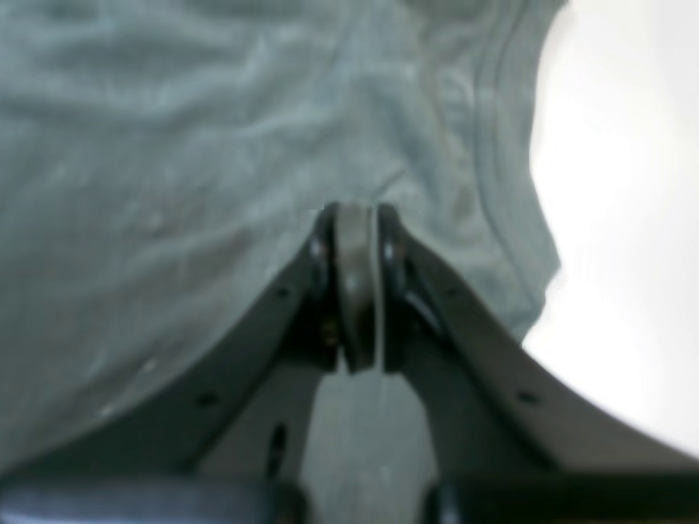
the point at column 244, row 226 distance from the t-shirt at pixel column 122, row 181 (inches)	2
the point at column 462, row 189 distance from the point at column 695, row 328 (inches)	5
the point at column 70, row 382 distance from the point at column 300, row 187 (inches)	4
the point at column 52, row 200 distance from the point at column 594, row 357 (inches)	9
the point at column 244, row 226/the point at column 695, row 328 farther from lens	point at column 695, row 328
